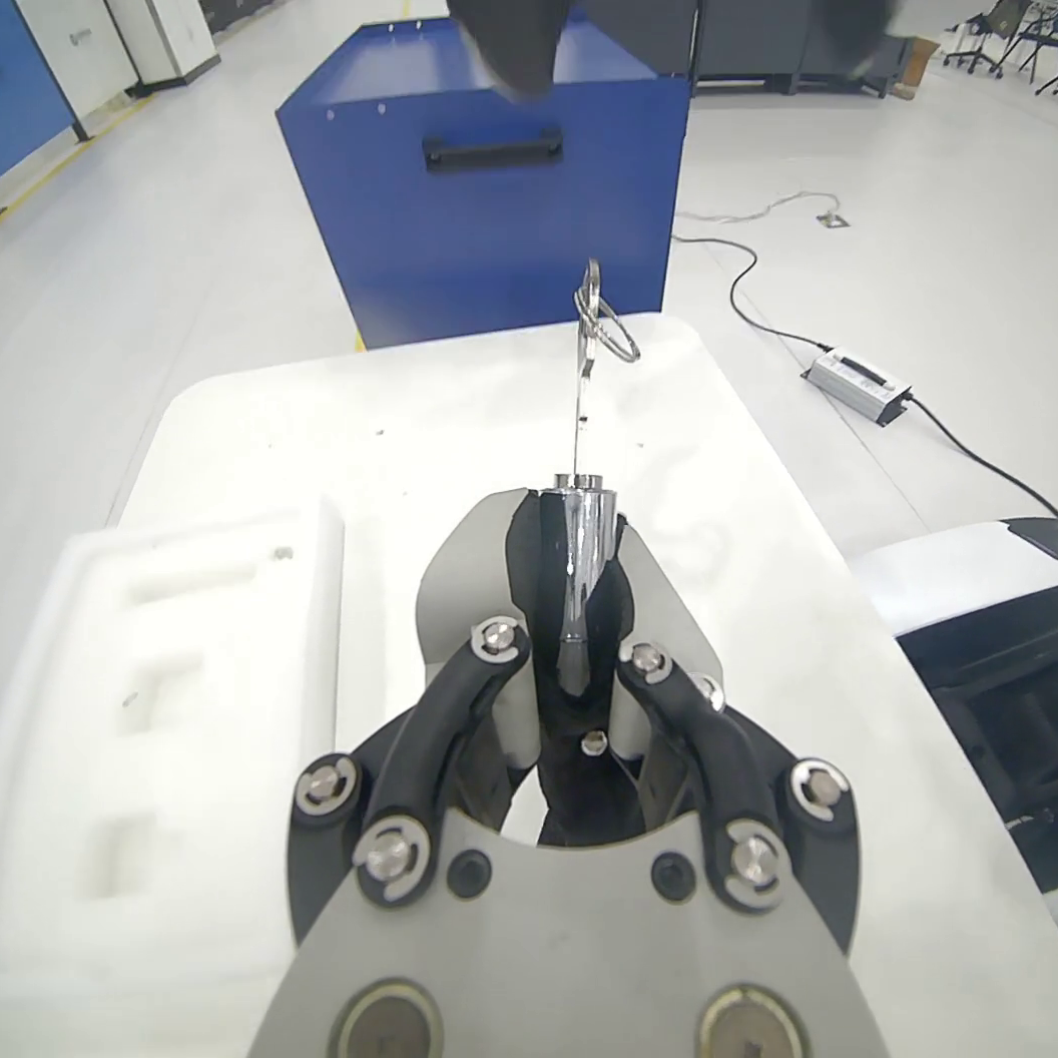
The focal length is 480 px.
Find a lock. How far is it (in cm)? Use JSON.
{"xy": [583, 546], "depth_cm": 10.5}
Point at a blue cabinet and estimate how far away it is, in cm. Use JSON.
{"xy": [481, 211], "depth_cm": 51.5}
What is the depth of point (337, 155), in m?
0.458
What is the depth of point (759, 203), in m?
2.197
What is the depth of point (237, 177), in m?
2.491
